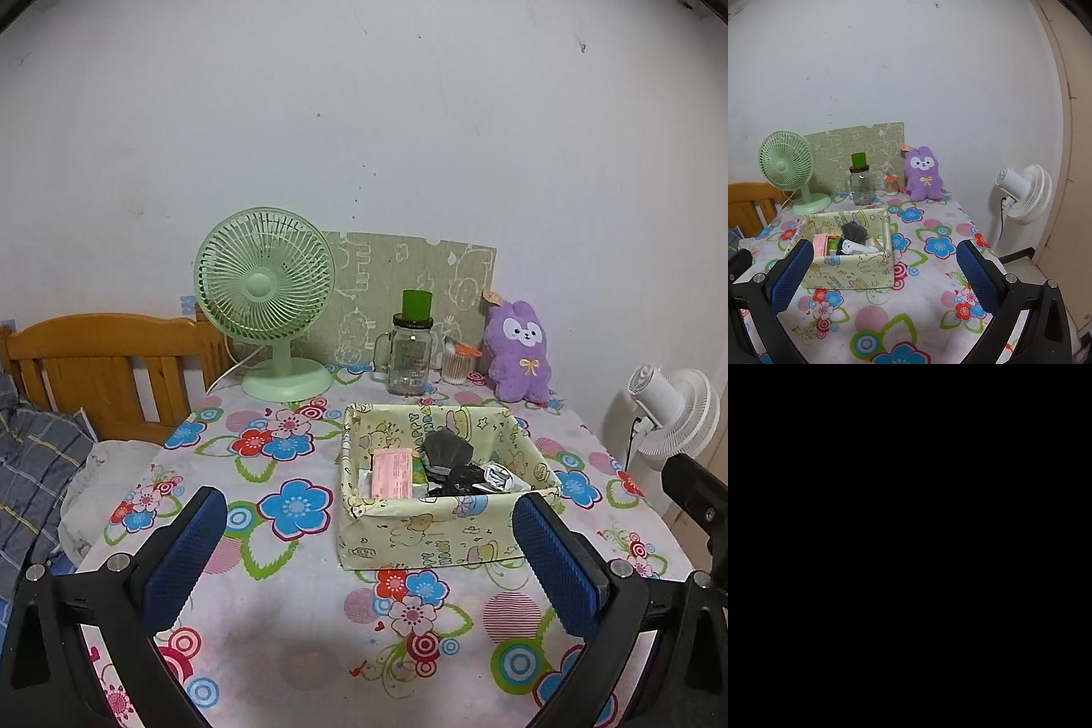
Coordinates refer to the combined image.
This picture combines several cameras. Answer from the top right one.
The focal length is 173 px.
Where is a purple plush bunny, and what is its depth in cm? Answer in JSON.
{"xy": [923, 175], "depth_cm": 61.1}
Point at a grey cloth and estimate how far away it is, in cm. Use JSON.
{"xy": [855, 230], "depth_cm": 36.7}
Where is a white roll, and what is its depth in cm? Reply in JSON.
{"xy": [857, 246], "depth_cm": 26.5}
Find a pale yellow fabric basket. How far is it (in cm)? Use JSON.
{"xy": [852, 270], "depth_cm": 26.4}
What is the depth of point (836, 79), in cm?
58.3
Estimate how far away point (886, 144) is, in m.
0.696
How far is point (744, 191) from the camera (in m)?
0.730
